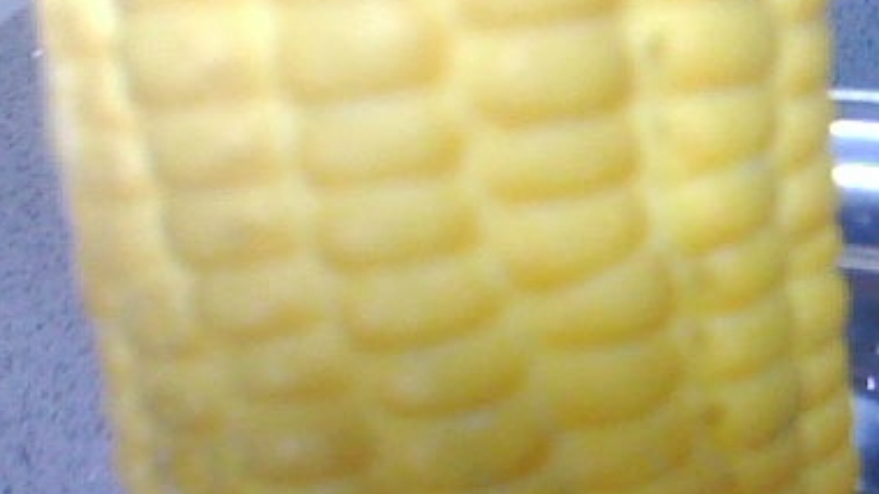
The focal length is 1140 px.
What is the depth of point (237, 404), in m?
0.066
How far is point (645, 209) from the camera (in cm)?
6.5
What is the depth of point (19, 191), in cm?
42.1
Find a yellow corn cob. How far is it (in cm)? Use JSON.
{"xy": [439, 142], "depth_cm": 6.2}
